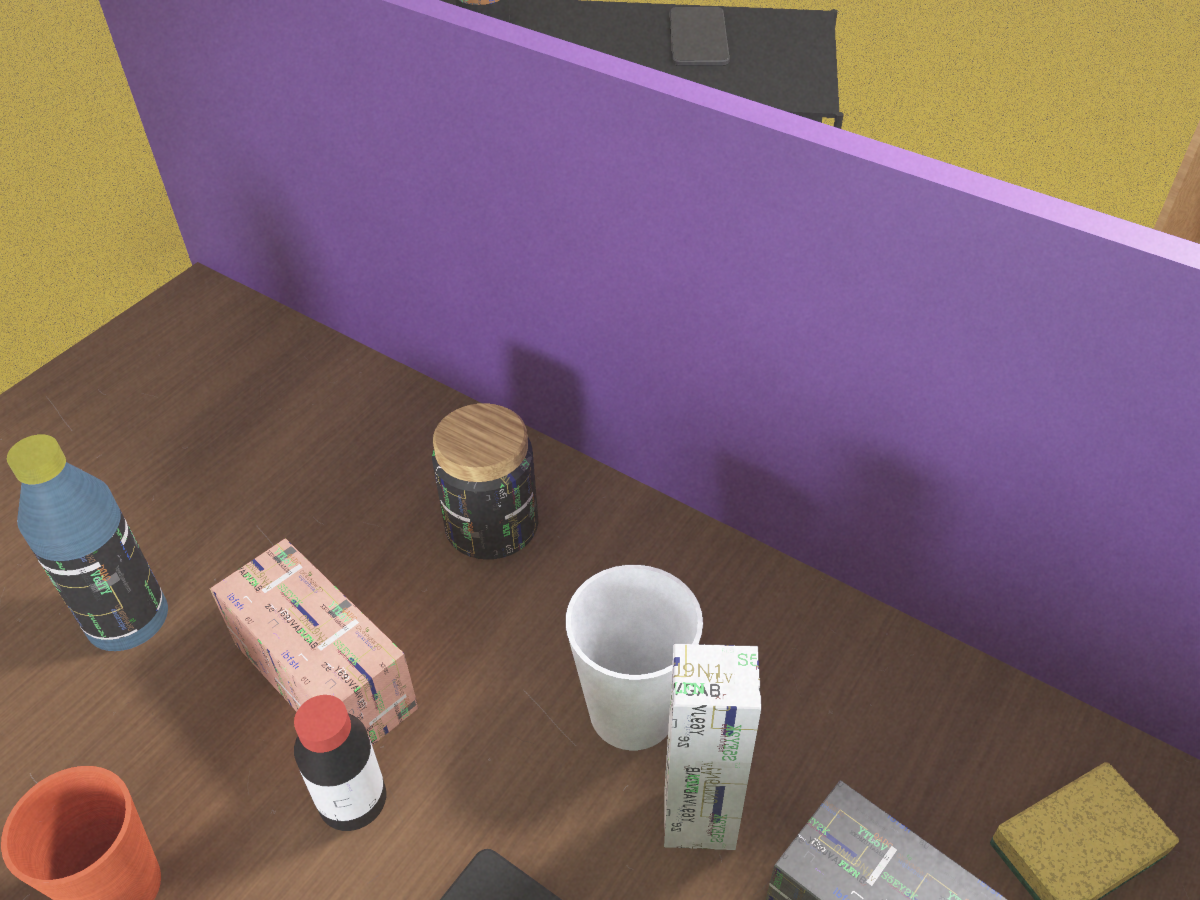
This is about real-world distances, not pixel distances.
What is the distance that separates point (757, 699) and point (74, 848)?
0.420m

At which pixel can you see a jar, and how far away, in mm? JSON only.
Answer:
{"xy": [485, 480], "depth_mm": 772}

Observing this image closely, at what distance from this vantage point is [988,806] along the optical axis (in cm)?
70.1

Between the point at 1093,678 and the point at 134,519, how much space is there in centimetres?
71.3

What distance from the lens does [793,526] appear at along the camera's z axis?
0.813m

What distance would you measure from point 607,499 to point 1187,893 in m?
0.466

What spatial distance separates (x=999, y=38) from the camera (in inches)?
118.22

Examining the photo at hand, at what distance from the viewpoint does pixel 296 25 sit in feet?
2.576

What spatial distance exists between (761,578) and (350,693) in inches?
12.32

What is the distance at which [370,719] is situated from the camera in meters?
0.716

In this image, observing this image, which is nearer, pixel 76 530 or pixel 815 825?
pixel 815 825

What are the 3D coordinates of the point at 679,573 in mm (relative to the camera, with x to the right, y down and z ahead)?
(59, 92, 829)

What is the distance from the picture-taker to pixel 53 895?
1.973ft

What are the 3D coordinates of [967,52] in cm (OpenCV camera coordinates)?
(98.0, -106.0, 295.3)

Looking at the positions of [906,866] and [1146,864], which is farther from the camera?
[1146,864]

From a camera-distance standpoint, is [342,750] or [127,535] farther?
[127,535]

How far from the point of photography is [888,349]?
0.657 m

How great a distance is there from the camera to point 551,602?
0.812 meters

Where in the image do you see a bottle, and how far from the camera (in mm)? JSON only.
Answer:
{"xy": [85, 547], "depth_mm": 710}
